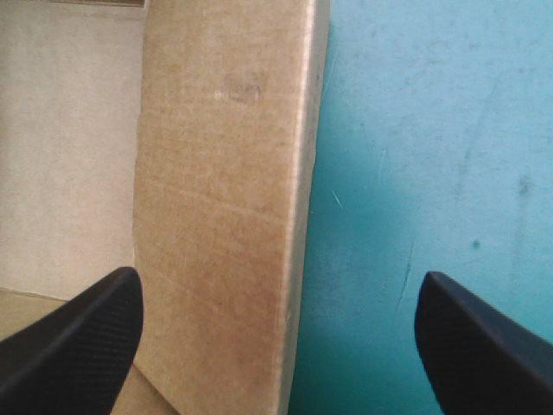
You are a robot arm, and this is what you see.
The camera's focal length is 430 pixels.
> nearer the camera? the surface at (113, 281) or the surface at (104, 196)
The surface at (113, 281).
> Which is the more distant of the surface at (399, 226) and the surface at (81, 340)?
The surface at (399, 226).
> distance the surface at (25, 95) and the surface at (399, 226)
Roughly 23 centimeters.
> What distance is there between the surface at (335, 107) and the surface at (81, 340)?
Roughly 18 centimeters.
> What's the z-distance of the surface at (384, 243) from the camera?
Roughly 24 centimeters.
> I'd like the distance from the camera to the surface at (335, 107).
Roughly 23 centimeters.
